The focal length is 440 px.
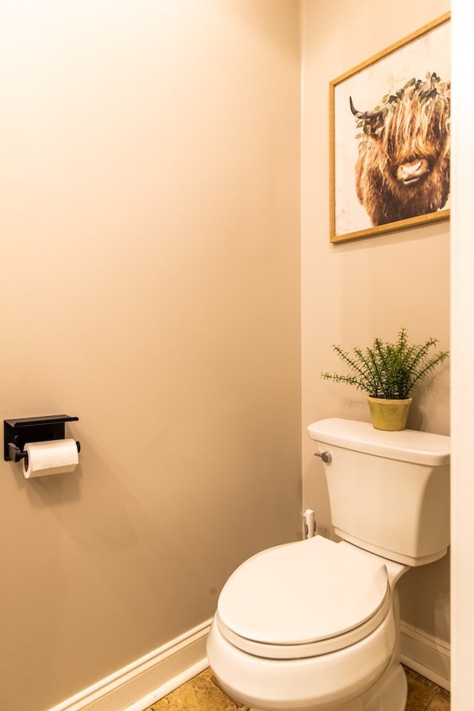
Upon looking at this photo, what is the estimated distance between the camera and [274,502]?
176cm

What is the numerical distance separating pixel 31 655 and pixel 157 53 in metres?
1.78

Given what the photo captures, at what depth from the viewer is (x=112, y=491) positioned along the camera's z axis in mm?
1330

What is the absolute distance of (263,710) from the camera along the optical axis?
95 centimetres

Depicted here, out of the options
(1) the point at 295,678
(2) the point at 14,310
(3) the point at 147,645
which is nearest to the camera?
(1) the point at 295,678

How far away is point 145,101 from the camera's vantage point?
1.37 metres

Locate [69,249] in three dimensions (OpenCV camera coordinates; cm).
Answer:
(-46, -30, 123)

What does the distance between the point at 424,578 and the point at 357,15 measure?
6.50 ft

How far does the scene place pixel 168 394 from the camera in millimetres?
1443

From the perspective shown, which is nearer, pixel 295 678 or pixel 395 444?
pixel 295 678

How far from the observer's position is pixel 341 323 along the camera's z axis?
169 cm

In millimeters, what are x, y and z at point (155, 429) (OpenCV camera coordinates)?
(-260, 236, 1416)

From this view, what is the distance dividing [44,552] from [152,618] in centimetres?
45

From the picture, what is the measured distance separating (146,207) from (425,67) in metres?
0.99

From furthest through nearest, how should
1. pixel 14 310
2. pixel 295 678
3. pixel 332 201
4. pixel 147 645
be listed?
pixel 332 201 > pixel 147 645 > pixel 14 310 > pixel 295 678

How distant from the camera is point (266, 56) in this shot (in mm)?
1676

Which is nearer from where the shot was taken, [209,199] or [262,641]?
[262,641]

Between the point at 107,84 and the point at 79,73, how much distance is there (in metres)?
0.08

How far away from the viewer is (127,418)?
1352 mm

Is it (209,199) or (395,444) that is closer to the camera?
(395,444)

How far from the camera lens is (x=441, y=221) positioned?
4.57 feet

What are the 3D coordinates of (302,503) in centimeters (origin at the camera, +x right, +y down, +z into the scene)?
(28, 62, 186)

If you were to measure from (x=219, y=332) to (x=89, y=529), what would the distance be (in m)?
0.75
